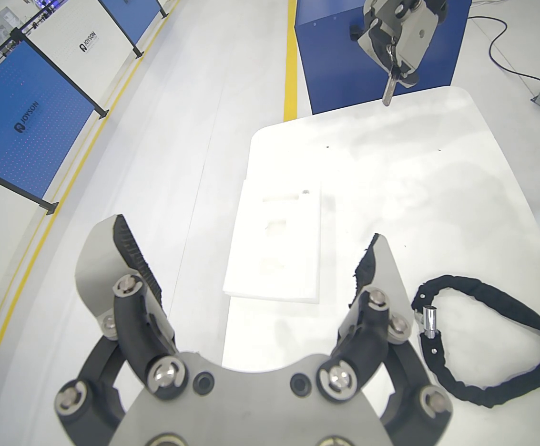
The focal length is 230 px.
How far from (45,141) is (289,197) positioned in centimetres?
315.0

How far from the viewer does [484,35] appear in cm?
146.7

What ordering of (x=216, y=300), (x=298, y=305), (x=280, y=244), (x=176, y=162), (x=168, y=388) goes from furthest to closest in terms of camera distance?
(x=176, y=162)
(x=216, y=300)
(x=280, y=244)
(x=298, y=305)
(x=168, y=388)

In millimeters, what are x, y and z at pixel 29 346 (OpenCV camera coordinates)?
(-1783, 922, 1443)

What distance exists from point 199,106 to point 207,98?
0.11 meters

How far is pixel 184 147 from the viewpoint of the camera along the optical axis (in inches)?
75.70

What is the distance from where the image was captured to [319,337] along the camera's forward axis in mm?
427

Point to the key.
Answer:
[390,87]

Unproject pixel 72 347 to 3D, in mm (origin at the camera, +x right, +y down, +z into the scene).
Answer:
(-1281, 816, 1325)

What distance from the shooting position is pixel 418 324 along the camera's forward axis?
0.39 metres

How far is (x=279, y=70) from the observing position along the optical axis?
6.570 feet

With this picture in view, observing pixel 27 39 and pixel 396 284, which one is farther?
pixel 27 39

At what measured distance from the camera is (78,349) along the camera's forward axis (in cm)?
130.4

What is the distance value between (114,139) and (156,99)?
68.1 centimetres

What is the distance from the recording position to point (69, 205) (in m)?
2.16

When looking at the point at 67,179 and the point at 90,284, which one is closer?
the point at 90,284

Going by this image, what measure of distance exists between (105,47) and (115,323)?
4606 mm

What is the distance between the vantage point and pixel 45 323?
1500 millimetres
